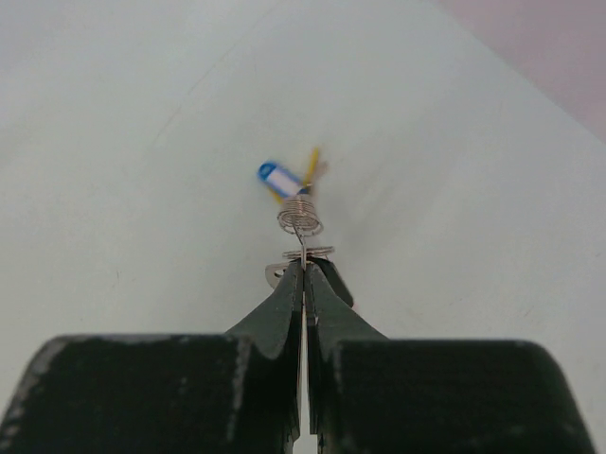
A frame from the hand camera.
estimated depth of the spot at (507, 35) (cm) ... 41
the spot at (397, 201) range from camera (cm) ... 37
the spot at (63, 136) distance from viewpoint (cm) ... 33
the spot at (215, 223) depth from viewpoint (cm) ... 33
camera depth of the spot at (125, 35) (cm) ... 36
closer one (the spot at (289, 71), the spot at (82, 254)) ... spot at (82, 254)
